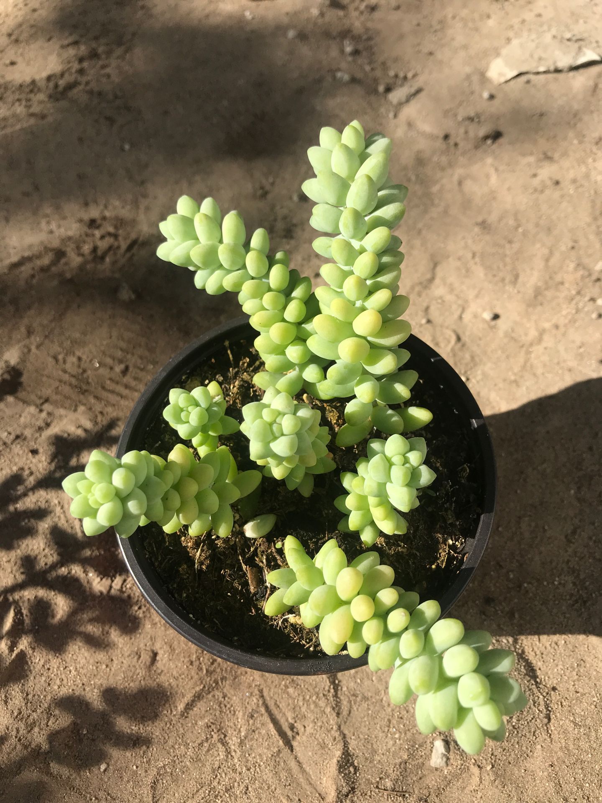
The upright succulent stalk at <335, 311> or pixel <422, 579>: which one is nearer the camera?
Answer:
The upright succulent stalk at <335, 311>.
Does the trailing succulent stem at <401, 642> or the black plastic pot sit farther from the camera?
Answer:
The black plastic pot.
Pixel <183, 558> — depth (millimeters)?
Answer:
302 mm.
